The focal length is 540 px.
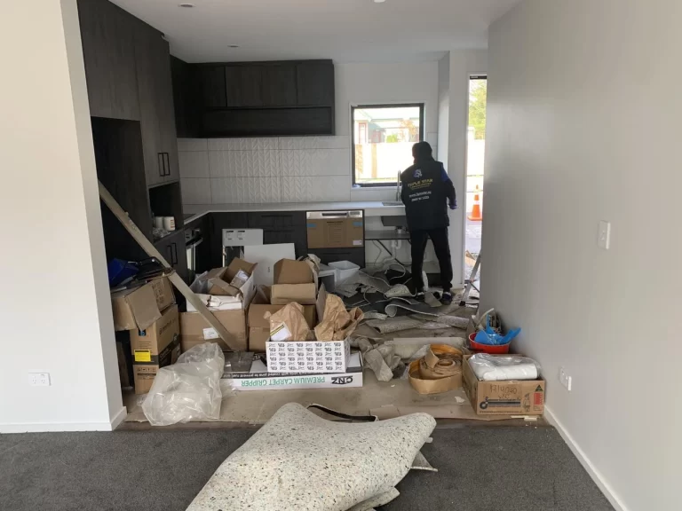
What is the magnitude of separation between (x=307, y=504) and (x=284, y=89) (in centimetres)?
451

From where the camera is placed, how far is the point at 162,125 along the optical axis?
4051 millimetres

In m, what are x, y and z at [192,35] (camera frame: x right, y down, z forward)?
(-1.15, -1.70, 4.20)

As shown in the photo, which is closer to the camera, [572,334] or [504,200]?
[572,334]

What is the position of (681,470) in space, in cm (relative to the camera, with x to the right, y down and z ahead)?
(113, 71, 180)

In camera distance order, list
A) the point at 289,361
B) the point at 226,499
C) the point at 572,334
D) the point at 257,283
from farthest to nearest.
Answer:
the point at 257,283
the point at 289,361
the point at 572,334
the point at 226,499

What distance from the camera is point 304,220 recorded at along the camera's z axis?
5781 millimetres

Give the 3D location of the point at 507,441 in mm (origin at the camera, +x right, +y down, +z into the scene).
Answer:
(854, 954, 2787)

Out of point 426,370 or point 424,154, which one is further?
point 424,154

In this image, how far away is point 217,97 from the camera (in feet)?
18.6

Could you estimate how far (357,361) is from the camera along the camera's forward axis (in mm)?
3529

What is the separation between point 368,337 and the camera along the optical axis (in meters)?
4.17

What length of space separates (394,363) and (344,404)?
604mm

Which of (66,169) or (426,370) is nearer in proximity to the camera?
(66,169)

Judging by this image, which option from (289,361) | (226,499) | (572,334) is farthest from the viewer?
(289,361)

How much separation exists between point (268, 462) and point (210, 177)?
4612 mm

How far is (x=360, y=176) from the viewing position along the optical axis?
252 inches

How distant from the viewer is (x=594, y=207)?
239 cm

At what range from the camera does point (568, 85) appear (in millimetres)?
2633

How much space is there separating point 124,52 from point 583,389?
3.24 m

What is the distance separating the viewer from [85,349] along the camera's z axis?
9.57ft

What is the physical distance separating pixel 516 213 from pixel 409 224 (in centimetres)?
194

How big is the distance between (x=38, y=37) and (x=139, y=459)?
2105 mm
